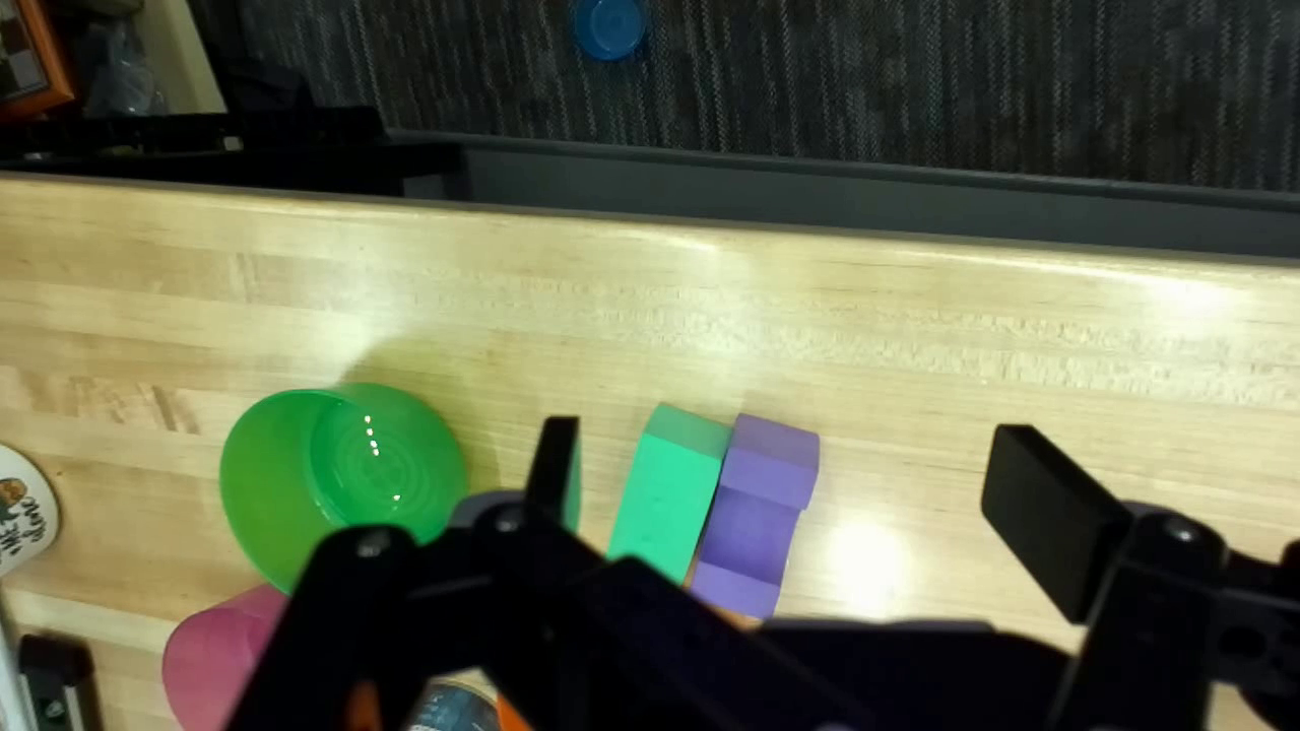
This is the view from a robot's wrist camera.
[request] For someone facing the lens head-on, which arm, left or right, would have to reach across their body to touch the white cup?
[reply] Left
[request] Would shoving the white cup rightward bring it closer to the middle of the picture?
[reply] Yes
